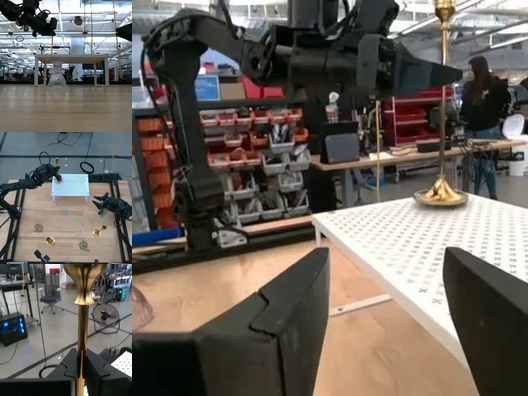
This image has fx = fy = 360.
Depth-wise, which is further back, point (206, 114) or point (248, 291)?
Point (206, 114).
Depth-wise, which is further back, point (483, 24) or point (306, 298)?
Point (483, 24).
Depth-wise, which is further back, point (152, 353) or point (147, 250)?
Point (147, 250).
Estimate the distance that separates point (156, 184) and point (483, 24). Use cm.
481.7 cm.
